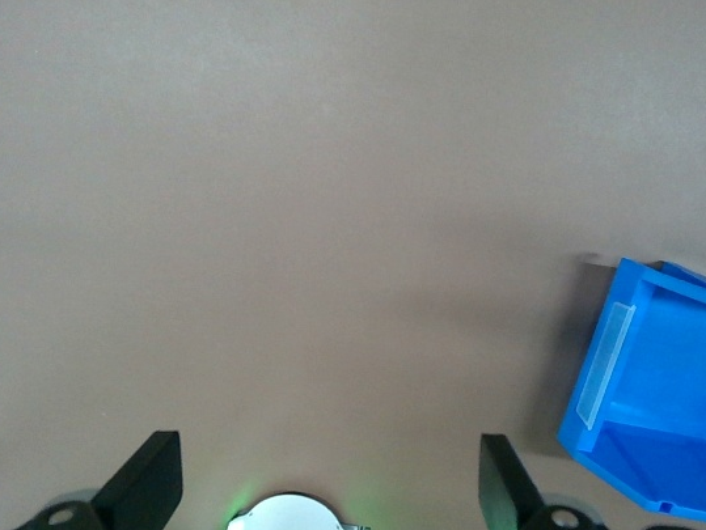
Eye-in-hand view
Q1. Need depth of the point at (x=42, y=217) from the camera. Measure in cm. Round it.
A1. 62 cm.

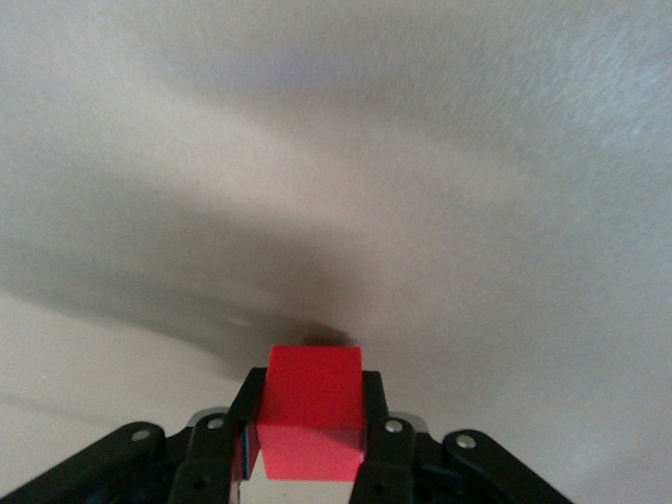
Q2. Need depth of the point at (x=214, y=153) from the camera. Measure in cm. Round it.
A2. 12 cm.

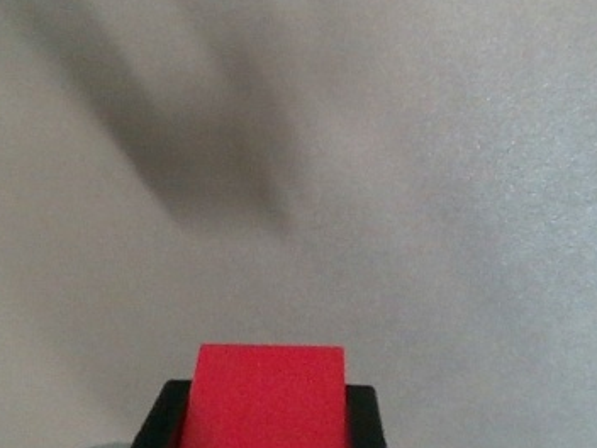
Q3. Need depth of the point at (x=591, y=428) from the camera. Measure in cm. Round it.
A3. 23 cm.

